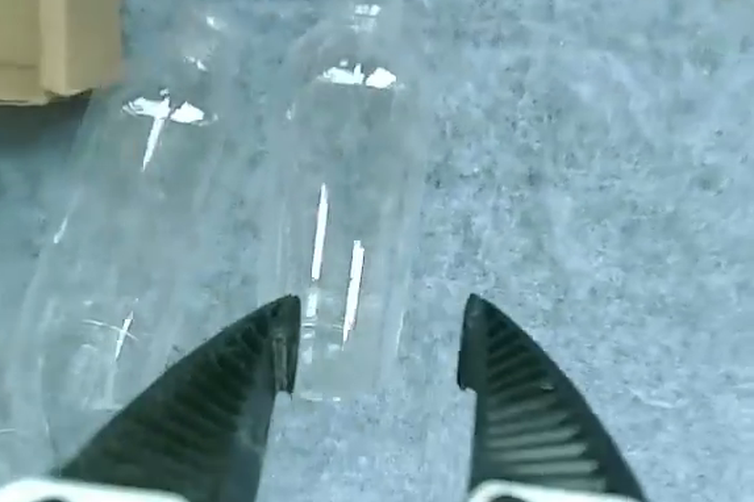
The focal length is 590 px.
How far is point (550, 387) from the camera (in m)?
0.098
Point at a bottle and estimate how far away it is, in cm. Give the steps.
Position in the image: (351, 132)
Edges: (273, 179), (421, 194)
Size in pixels = sqrt((421 - 273)**2 + (194 - 179)**2) = 149 px
Real size ~ 4.5 cm
Depth = focal length * real size / size in pixels = 590 * 4.5 / 149 = 17.8 cm
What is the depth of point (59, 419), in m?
0.204
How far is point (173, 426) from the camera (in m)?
0.090
